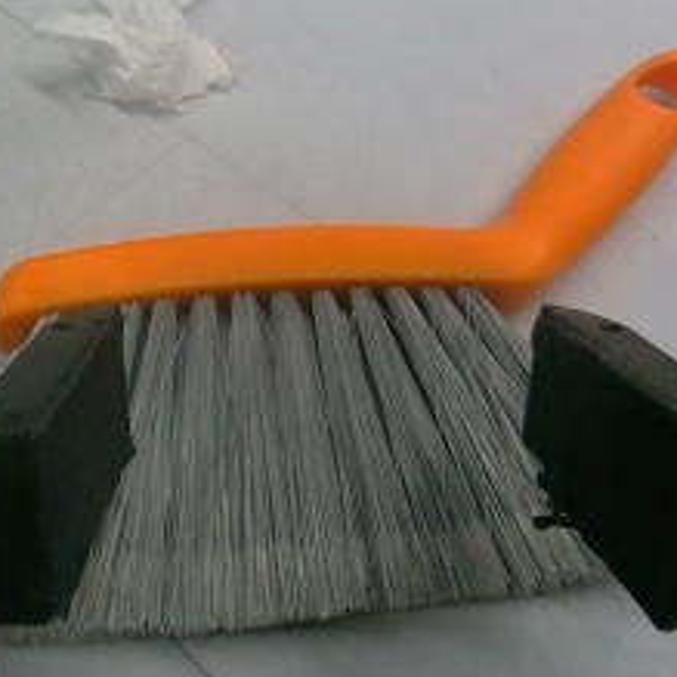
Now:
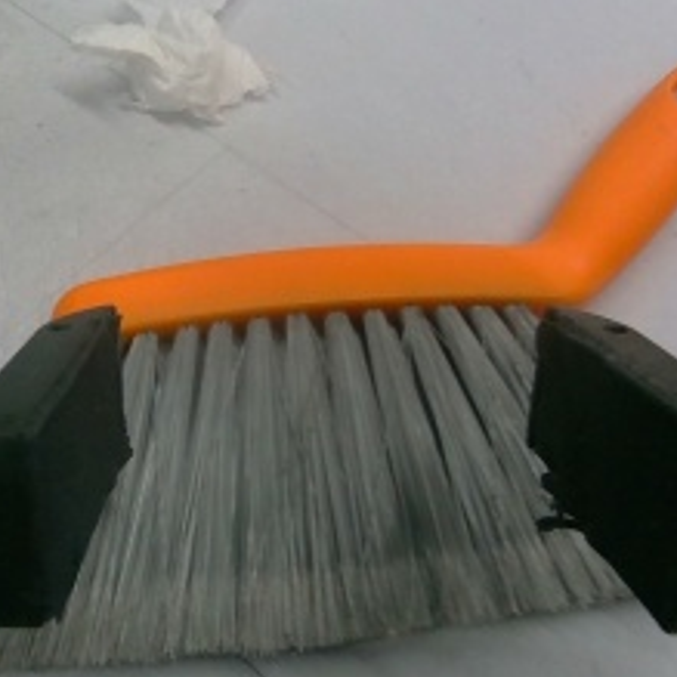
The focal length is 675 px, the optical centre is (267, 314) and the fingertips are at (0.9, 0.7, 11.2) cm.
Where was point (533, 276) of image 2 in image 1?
[488, 260]
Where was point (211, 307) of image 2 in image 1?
[160, 285]
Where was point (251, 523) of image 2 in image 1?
[185, 500]
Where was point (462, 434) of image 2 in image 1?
[408, 415]
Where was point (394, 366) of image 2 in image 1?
[340, 345]
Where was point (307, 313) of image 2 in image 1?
[254, 291]
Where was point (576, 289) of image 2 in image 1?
[532, 274]
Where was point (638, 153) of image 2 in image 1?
[598, 143]
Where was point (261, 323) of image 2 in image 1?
[206, 299]
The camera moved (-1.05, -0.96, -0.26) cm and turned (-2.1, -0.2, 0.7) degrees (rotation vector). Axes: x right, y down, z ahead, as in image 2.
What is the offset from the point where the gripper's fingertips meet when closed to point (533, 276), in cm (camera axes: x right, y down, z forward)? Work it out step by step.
In image 1: (488, 260)
Lens distortion: small
With the camera's turn undone = (488, 260) rotated by (2.1, 0.2, -0.7) degrees = (491, 232)
Disparity in y = 232 − 276 = -44 px
Pixels from centre = 232 − 314 = -82 px
Depth = (focal length × move down − pixels from centre × move ahead) / disparity = (675 × (-0.96) − (-82) × (-0.26)) / (-44) = (-648 − 21.32) / (-44) = -669.32 / (-44) = 15.2 cm
Right of the camera = (x − centre x) × depth / focal length = (533 − 267) × 15.2 / 675 = 6.0 cm
Down from the camera = (y − centre y) × depth / focal length = (276 − 314) × 15.2 / 675 = -0.9 cm
Offset = (right, down, depth) − fingertips = (6.0, -0.9, 15.2) − (0.9, 0.7, 11.2) = (5.1, -1.6, 4.0) cm
Between the fingers? no
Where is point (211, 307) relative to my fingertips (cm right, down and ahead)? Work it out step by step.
In image 1: (160, 285)
Lens distortion: small
With the camera's turn undone = (160, 285) rotated by (2.1, 0.2, -0.7) degrees = (162, 261)
Disparity in x = 162 − 211 = -49 px
Pixels from centre = 162 − 267 = -105 px
Depth = (focal length × move right − pixels from centre × move ahead) / disparity = (675 × (-1.05) − (-105) × (-0.26)) / (-49) = (-708.75 − 27.3) / (-49) = -736.05 / (-49) = 15.0 cm
Right of the camera = (x − centre x) × depth / focal length = (211 − 267) × 15.0 / 675 = -1.2 cm
Down from the camera = (y − centre y) × depth / focal length = (307 − 314) × 15.0 / 675 = -0.2 cm
Offset = (right, down, depth) − fingertips = (-1.2, -0.2, 15.0) − (0.9, 0.7, 11.2) = (-2.1, -0.9, 3.8) cm
Between the fingers? no
